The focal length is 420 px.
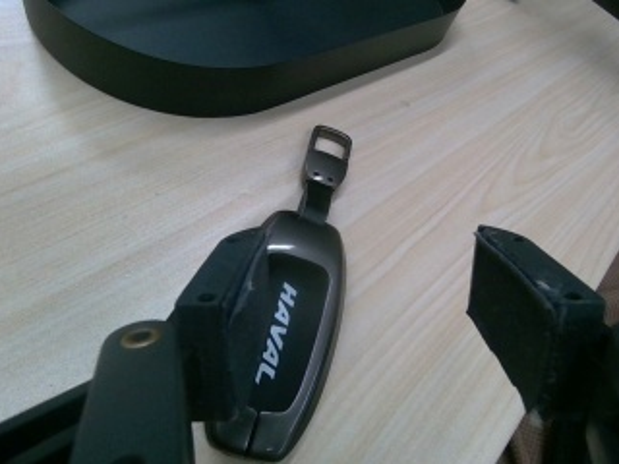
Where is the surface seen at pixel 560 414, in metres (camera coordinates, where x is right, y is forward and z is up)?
(0.045, 0.072, -0.033)

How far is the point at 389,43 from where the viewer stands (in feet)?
0.816

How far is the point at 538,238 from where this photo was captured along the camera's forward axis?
223 mm

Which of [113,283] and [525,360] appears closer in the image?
[525,360]

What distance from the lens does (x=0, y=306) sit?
136mm

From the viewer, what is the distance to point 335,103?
0.769ft

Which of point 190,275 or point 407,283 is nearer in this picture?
point 190,275

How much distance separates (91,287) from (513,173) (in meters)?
0.230

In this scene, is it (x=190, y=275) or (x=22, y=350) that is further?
(x=190, y=275)

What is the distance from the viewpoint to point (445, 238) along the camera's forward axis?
0.204 meters

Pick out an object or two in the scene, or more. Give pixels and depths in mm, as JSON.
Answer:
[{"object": "black tray", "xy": [240, 74], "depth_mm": 187}, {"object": "table", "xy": [66, 223], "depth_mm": 156}]

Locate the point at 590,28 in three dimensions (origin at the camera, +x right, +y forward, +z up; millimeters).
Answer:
(295, 422, 214)

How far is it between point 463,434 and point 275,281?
3.58 inches

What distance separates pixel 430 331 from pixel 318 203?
2.81 inches

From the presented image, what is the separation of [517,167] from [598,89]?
17.5 centimetres

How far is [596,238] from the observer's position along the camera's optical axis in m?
0.237

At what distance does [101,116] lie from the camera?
0.185 m

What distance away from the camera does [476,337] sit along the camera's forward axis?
0.583ft
